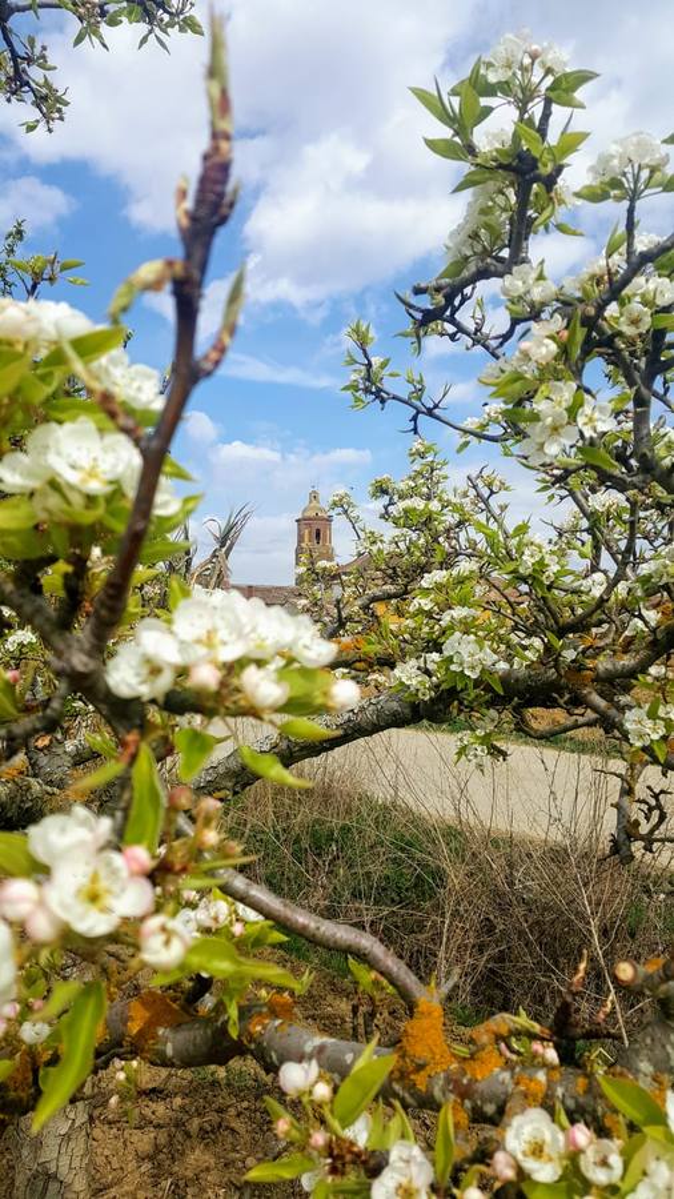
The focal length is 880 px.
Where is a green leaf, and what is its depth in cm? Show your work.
Location: (72, 1053)
Edge pixels: (37, 1131), (100, 982)
Apparent size = √((100 − 37)² + (1131 − 982)²) = 162 px
True size ≈ 5.1 cm
Distance from the camera = focal length × true size / apparent size = 880 × 5.1 / 162 = 27.7 cm
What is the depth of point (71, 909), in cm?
26.4
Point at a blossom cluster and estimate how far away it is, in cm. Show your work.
Location: (219, 648)
Edge pixels: (117, 650), (333, 653)
Apparent size = √((333 − 117)² + (653 − 650)²) = 216 px
True size ≈ 7.3 cm
Distance from the camera = focal length × true size / apparent size = 880 × 7.3 / 216 = 29.7 cm
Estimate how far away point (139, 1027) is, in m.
0.509
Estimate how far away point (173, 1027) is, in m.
0.506
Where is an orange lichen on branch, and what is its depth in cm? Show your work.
Location: (424, 1046)
Edge pixels: (418, 1087), (430, 999)
Apparent size = √((430 − 418)² + (1087 − 999)²) = 89 px
True size ≈ 4.3 cm
Distance from the camera = focal length × true size / apparent size = 880 × 4.3 / 89 = 42.5 cm
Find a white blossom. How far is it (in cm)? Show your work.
Location: (96, 893)
Edge pixels: (43, 890), (153, 895)
Apparent size = √((153 − 43)² + (895 − 890)²) = 110 px
True size ≈ 3.4 cm
Distance from the camera = focal length × true size / apparent size = 880 × 3.4 / 110 = 27.2 cm
